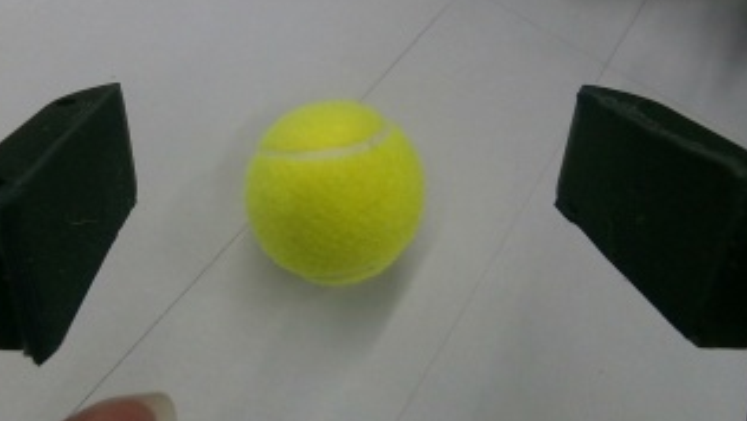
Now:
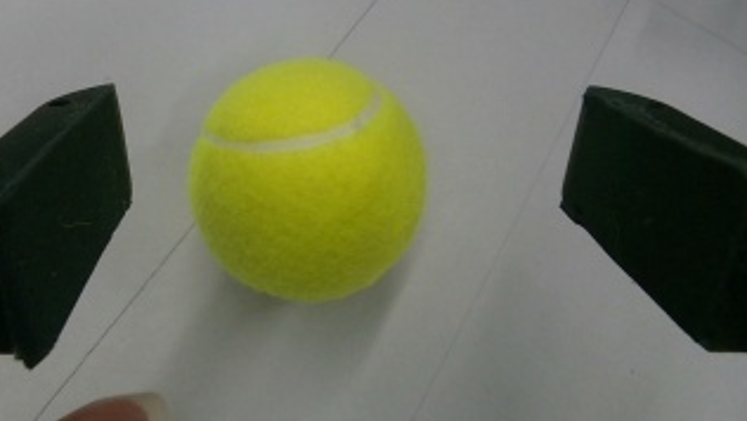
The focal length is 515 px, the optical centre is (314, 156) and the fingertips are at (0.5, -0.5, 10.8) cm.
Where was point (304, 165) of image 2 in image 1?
[332, 168]
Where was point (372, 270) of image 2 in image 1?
[380, 253]
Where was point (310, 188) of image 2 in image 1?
[336, 184]
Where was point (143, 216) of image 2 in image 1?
[201, 220]
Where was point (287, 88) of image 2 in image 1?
[321, 117]
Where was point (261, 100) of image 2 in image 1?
[303, 123]
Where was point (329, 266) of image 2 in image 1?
[347, 245]
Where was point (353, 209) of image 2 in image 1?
[367, 201]
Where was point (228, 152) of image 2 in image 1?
[277, 160]
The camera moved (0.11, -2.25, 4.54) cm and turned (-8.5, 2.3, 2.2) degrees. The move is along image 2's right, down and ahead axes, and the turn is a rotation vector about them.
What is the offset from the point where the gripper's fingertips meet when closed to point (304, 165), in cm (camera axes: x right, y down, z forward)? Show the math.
Match in image 1: (332, 168)
Lens distortion: small
Without the rotation = (332, 168) rotated by (8.5, -2.3, -2.2) degrees = (310, 91)
Shift in y = 91 - 165 = -74 px
Pixels from centre = 91 - 156 = -65 px
Depth = (focal length · move down - pixels from centre · move ahead) / shift = (515 · (-2.25) - (-65) · 4.54) / (-74) = (-1158.75 - (-295.1)) / (-74) = -863.65 / (-74) = 11.7 cm
Right of the camera = (x - centre x) · depth / focal length = (304 - 314) · 11.7 / 515 = -0.2 cm
Down from the camera = (y - centre y) · depth / focal length = (165 - 156) · 11.7 / 515 = 0.2 cm
From the fingertips = (right, down, depth) - fingertips = (-0.2, 0.2, 11.7) - (0.5, -0.5, 10.8) = (-0.7, 0.7, 0.9) cm
Between the fingers? maybe
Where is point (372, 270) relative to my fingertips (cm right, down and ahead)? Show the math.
Match in image 1: (380, 253)
Lens distortion: small
Without the rotation = (380, 253) rotated by (8.5, -2.3, -2.2) degrees = (360, 173)
Shift in y = 173 - 270 = -97 px
Pixels from centre = 173 - 156 = 17 px
Depth = (focal length · move down - pixels from centre · move ahead) / shift = (515 · (-2.25) - 17 · 4.54) / (-97) = (-1158.75 - 77.18) / (-97) = -1235.93 / (-97) = 12.7 cm
Right of the camera = (x - centre x) · depth / focal length = (372 - 314) · 12.7 / 515 = 1.4 cm
Down from the camera = (y - centre y) · depth / focal length = (270 - 156) · 12.7 / 515 = 2.8 cm
From the fingertips = (right, down, depth) - fingertips = (1.4, 2.8, 12.7) - (0.5, -0.5, 10.8) = (0.9, 3.3, 1.9) cm
Between the fingers? no
